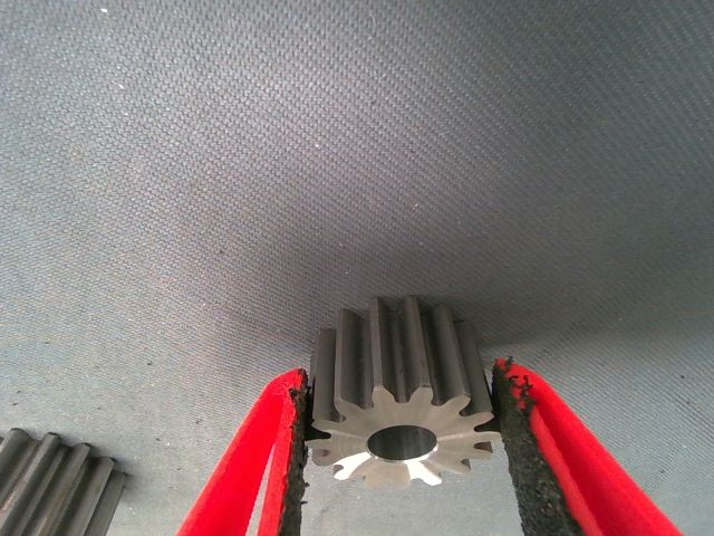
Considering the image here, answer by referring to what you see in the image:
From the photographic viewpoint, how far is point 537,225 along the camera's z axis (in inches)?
3.40

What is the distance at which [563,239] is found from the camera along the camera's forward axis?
89 mm

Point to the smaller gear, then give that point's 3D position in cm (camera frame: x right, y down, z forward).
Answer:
(401, 392), at (0.7, 2.4, 8.0)

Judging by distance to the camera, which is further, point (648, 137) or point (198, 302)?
point (198, 302)

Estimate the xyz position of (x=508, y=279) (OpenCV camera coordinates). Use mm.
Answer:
(32, 4, 95)

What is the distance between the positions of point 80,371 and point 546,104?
0.407 ft

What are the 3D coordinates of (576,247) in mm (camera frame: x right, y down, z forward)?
(45, -3, 90)

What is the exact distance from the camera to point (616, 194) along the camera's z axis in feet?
0.27

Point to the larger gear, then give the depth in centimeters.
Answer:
(54, 488), 12.3 centimeters

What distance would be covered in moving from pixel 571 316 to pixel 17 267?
125 millimetres

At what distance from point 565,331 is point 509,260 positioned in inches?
1.18

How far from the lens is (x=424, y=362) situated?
8.1 cm

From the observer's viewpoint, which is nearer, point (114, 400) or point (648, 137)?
point (648, 137)

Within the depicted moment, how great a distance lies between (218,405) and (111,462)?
0.158 ft

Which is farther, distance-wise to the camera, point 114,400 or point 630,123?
point 114,400

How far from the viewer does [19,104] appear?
0.07 meters

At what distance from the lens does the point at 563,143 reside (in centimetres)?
7.6

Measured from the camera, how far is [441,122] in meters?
0.07

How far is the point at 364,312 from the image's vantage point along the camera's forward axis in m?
0.10
